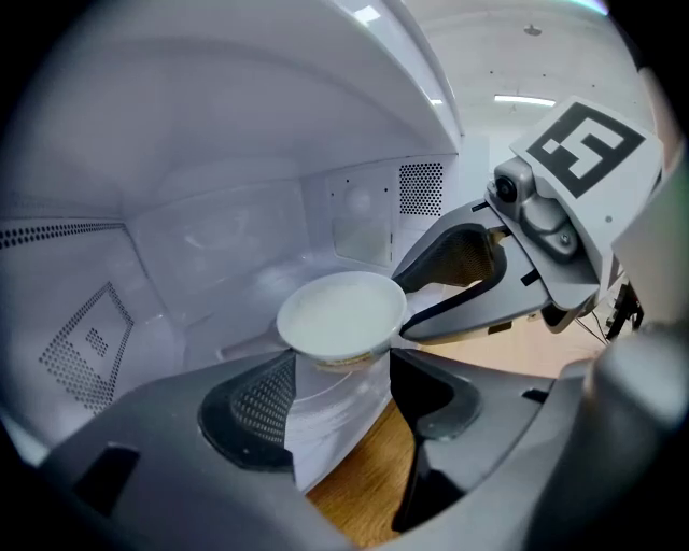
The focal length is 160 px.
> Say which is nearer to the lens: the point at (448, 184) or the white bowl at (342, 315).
the white bowl at (342, 315)
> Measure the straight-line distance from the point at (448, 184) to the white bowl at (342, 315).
around 16.1 cm
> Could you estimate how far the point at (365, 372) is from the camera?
around 12.5 cm
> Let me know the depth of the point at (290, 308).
around 11.1 cm
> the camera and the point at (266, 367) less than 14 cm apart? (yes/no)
yes
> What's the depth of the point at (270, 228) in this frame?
around 27.7 cm
